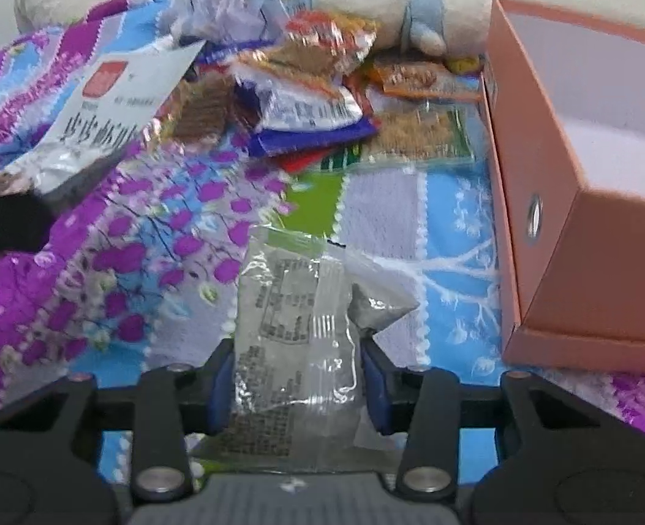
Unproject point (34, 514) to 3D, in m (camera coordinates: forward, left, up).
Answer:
(0.043, 0.036, -0.033)

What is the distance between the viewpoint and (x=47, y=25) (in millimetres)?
633

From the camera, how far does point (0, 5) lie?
0.98 meters

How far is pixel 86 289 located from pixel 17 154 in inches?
8.52

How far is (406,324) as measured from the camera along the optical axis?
253 mm

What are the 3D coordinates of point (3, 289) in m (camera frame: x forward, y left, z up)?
(0.268, 0.228, -0.022)

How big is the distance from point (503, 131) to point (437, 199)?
2.76 inches

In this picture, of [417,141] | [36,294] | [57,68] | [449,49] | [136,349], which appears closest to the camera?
[136,349]

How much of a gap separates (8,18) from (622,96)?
1582mm

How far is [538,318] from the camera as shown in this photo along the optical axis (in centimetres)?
20.3

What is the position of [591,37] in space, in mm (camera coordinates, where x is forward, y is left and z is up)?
(341, -261, 210)

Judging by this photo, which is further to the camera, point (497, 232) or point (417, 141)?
point (417, 141)

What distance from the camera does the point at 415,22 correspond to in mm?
438

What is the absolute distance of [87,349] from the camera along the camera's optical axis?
0.23m

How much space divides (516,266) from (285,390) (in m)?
0.17

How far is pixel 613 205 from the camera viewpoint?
149 millimetres

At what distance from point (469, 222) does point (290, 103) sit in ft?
0.56

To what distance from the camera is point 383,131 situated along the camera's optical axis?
0.38 metres

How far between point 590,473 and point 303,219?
26.8 centimetres

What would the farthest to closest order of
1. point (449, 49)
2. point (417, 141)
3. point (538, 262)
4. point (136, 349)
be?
point (449, 49) > point (417, 141) > point (136, 349) > point (538, 262)

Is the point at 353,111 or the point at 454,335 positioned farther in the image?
the point at 353,111

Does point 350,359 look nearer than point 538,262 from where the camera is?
Yes

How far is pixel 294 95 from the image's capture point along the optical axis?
0.36m
